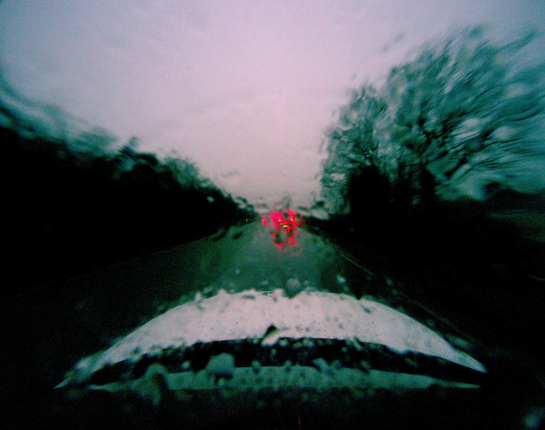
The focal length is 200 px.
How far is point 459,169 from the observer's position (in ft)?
57.9

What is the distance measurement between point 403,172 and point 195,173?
925 inches

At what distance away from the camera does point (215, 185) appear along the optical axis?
34.9 m

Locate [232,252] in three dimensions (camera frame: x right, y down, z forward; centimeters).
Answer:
(-185, 159, 854)

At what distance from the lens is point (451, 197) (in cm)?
1204

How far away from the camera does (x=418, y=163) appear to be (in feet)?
64.7

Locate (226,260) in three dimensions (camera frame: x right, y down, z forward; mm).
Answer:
(-1700, 1587, 6961)

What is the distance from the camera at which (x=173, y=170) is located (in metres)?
18.6

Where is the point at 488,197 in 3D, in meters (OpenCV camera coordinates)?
(10.83, -0.84, 10.38)

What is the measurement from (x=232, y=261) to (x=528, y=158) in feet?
66.3

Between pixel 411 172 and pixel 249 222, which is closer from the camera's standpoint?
pixel 411 172

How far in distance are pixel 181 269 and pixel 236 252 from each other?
8.62ft

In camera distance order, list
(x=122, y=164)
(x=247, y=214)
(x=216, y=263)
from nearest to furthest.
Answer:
1. (x=216, y=263)
2. (x=122, y=164)
3. (x=247, y=214)

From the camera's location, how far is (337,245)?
1005 centimetres

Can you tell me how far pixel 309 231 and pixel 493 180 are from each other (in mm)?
12600

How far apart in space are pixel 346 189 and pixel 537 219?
16.4 m

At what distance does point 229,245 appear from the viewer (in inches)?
425

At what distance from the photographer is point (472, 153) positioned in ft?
54.4

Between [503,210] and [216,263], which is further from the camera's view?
[503,210]

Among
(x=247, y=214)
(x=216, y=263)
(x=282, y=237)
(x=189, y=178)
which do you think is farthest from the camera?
(x=247, y=214)

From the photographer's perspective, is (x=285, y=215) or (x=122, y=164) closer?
(x=122, y=164)

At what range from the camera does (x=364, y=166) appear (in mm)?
22569

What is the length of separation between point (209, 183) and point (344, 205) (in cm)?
2184
